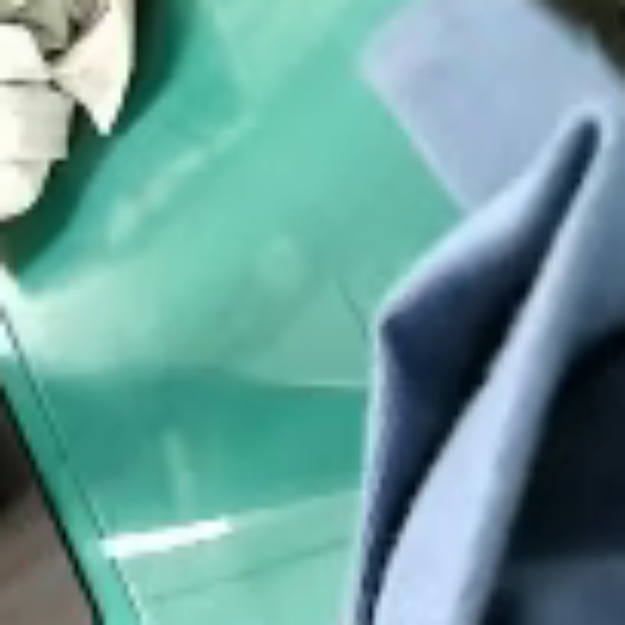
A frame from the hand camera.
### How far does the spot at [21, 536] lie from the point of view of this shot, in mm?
I'd say 650 mm.

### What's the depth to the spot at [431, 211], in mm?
The camera is 514 mm from the spot at [431, 211].

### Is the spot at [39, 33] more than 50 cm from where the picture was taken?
Yes.

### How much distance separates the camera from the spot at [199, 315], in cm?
About 58.9 cm from the camera.

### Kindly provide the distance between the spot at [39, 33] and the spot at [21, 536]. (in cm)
I get 22.7 cm.

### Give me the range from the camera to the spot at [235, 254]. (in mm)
578 mm or so.

